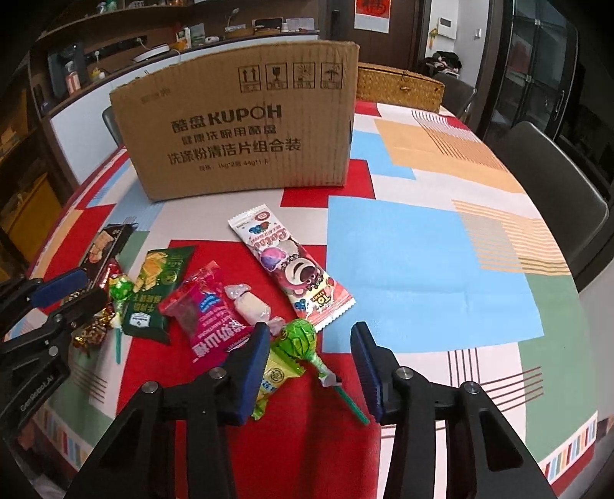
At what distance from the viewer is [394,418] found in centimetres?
6.4

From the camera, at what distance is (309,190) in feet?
0.797

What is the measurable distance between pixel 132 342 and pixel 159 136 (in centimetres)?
18.9

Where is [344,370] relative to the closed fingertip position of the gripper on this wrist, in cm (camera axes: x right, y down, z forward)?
(2.1, 3.1, 1.1)

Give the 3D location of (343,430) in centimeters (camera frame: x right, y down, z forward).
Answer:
(2.0, 9.9, 11.6)

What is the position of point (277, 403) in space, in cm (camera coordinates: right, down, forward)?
(-2.0, 8.5, 12.6)

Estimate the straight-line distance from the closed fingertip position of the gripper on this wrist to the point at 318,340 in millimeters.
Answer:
27

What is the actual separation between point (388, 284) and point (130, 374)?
0.218 m

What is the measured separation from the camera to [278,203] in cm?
23.2

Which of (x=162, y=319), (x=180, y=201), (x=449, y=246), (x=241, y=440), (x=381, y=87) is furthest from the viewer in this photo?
(x=381, y=87)

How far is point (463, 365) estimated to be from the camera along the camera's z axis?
5.35 inches

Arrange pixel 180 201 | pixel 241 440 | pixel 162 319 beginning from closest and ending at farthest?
1. pixel 241 440
2. pixel 162 319
3. pixel 180 201

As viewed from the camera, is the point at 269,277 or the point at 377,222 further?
the point at 377,222

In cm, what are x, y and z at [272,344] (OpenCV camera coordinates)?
(-2.3, 4.8, 13.7)

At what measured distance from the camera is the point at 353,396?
0.130 metres

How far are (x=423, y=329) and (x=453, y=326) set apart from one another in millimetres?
28

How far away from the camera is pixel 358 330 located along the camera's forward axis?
0.357 ft

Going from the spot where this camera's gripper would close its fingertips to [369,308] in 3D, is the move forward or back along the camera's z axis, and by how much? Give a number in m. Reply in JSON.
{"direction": "forward", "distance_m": 0.037}

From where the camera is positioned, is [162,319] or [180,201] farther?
[180,201]

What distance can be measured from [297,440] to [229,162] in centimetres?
23.8

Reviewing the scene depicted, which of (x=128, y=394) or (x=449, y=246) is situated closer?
(x=128, y=394)

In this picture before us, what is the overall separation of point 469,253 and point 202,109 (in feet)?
0.930

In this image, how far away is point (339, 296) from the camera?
0.537 ft

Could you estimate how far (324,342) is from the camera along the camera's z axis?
15.2 centimetres

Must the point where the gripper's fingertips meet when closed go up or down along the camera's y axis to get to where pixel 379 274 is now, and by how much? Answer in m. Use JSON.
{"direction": "up", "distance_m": 0.029}

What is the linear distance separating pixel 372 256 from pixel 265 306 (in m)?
0.096

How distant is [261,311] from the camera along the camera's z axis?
0.505 feet
